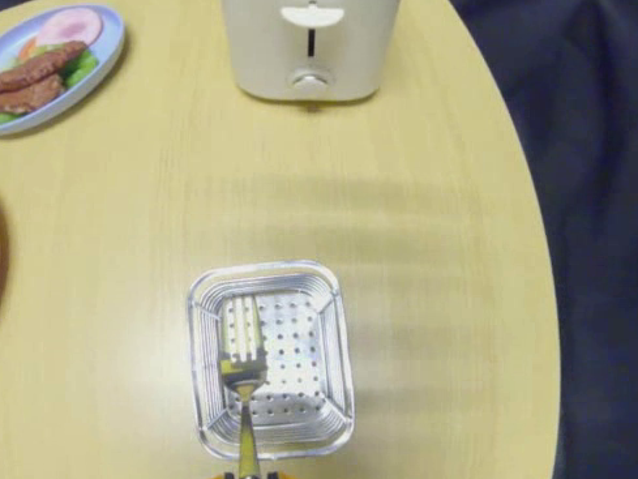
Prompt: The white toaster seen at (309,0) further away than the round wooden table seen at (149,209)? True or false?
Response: False

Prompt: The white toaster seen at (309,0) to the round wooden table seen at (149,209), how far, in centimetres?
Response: About 21.8 centimetres

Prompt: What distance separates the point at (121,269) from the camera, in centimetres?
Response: About 29.7 centimetres

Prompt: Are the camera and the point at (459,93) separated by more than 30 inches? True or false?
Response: False

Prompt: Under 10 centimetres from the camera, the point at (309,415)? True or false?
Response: False

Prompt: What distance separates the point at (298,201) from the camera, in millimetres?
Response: About 329 millimetres

